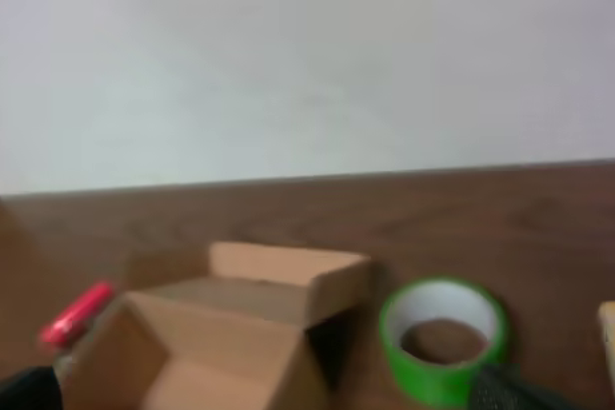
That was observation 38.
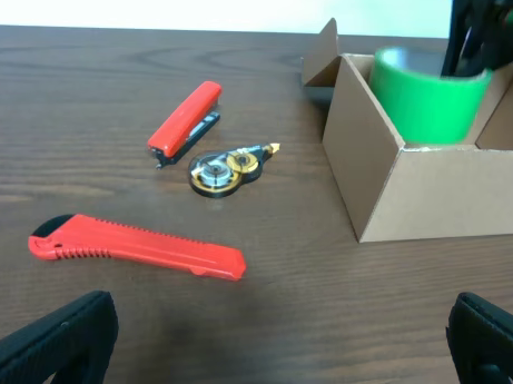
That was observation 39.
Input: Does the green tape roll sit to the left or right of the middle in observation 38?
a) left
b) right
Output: b
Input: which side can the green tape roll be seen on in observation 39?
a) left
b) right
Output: b
